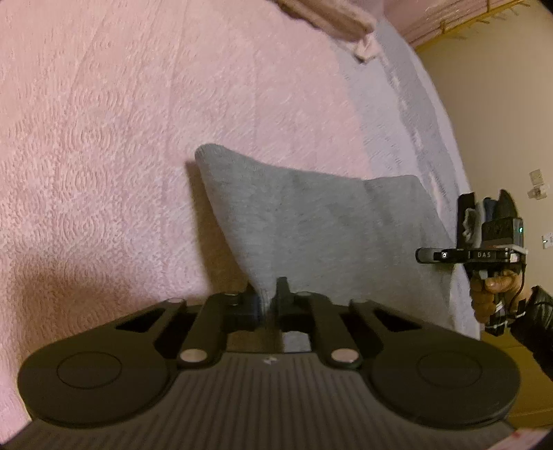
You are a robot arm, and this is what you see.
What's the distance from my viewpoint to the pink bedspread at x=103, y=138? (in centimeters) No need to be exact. The distance from the camera to the pink bedspread at x=103, y=138 is 12 cm.
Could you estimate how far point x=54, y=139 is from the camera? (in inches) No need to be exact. In camera coordinates, point x=54, y=139 has a depth of 4 in.
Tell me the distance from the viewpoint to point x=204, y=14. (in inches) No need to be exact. The distance between the lens and point x=204, y=14 is 7 in.
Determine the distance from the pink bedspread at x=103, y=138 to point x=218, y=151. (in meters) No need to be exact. The estimated distance from point x=218, y=151 to the pink bedspread at x=103, y=138 is 0.07 m.
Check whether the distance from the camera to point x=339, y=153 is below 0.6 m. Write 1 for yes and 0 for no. 1
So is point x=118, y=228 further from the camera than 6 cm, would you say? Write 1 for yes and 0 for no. 1
